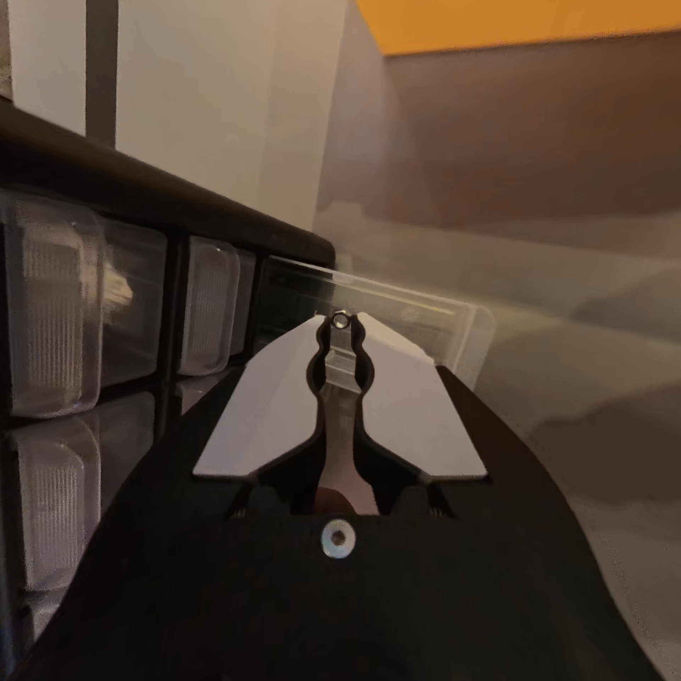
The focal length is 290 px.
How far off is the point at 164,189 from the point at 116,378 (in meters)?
0.063

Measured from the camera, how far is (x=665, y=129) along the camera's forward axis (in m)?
0.127

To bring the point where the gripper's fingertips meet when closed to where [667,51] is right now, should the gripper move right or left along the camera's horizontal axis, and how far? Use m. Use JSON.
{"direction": "right", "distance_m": 0.141}

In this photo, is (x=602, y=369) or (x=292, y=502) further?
(x=292, y=502)

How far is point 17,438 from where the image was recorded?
75mm

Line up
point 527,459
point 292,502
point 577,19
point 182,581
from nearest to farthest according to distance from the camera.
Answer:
point 182,581, point 527,459, point 577,19, point 292,502

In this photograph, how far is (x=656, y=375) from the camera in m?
0.139

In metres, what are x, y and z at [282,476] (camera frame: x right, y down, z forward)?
(-0.013, 0.032, 0.067)

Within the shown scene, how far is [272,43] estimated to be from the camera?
19.4 centimetres

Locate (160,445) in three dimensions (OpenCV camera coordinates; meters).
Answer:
(-0.043, 0.025, 0.069)

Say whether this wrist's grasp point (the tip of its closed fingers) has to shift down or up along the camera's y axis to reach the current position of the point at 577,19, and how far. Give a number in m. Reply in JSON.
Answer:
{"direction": "up", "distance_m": 0.128}

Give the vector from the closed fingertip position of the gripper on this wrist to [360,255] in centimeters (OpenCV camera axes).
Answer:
(1.3, -4.6, 4.7)

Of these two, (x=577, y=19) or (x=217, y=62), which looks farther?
(x=217, y=62)

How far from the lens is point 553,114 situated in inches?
5.57

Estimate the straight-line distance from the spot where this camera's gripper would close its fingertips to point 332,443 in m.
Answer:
0.116

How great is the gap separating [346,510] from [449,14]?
0.953ft

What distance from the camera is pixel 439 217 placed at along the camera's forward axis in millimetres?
168

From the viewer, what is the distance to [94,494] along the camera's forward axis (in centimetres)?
8.8

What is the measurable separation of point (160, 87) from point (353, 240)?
0.218 m

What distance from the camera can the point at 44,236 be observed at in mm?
66

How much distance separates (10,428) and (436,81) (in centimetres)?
23.3

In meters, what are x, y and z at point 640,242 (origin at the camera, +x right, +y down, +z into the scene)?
(0.141, -0.046, 0.135)

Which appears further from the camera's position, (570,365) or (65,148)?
(570,365)

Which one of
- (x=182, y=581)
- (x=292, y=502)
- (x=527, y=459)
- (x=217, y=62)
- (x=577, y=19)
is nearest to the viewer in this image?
(x=182, y=581)

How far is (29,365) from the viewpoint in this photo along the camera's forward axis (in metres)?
0.072

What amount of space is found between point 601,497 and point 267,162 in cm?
29.3
